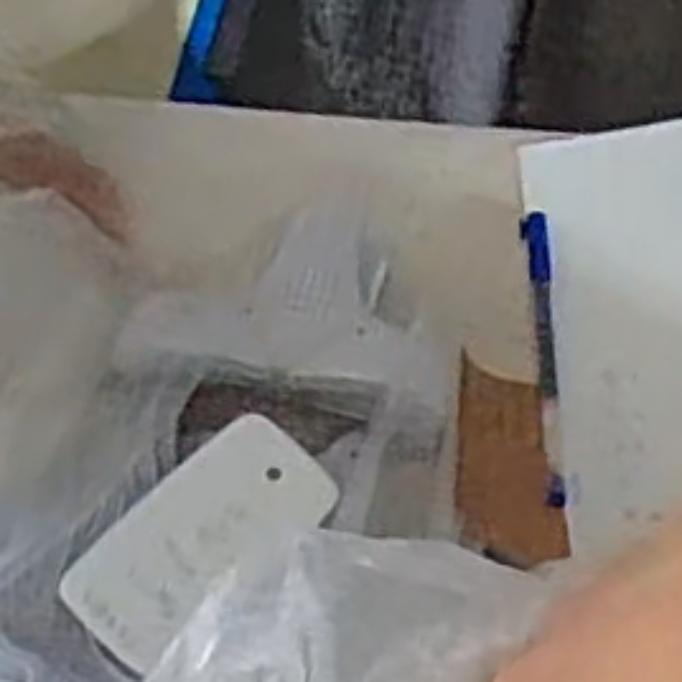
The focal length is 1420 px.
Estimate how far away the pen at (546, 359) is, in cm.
63.0
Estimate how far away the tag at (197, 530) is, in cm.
53.3
